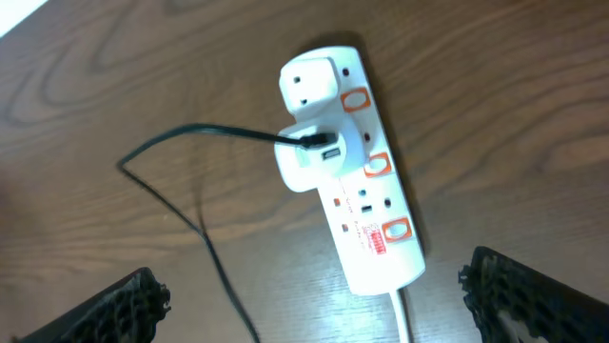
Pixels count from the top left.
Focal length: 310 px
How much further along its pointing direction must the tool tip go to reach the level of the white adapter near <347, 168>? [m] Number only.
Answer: 0.130
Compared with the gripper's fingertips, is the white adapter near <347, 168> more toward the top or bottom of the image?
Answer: top
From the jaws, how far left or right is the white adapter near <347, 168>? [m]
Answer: right by 0.032
